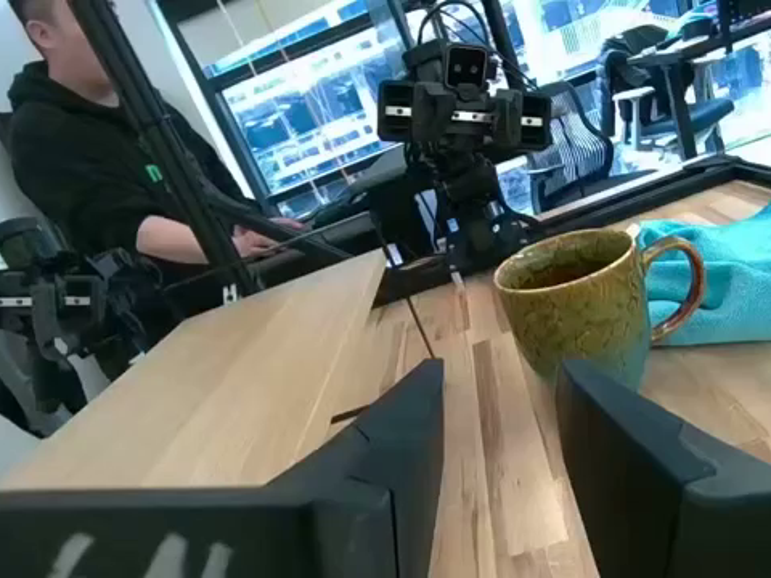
**L/R offset to the brown mug at column 566, row 296 from the tips?**
Right by 58 millimetres

**Report fingertip-to-turquoise cloth at column 762, row 305 range.**
Around 346 millimetres

**Project the fingertip-to-brown mug at column 566, row 296 vector onto the approach axis: how long is it?**
Around 211 millimetres

